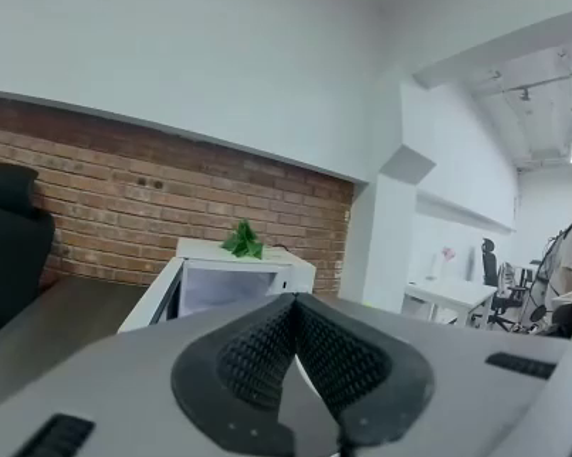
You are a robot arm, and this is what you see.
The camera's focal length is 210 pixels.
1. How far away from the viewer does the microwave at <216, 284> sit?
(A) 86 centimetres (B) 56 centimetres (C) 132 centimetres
A
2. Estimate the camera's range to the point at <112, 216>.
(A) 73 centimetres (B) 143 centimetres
A
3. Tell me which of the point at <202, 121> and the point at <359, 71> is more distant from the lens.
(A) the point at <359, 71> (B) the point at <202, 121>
A
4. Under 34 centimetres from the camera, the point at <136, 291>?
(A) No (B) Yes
A
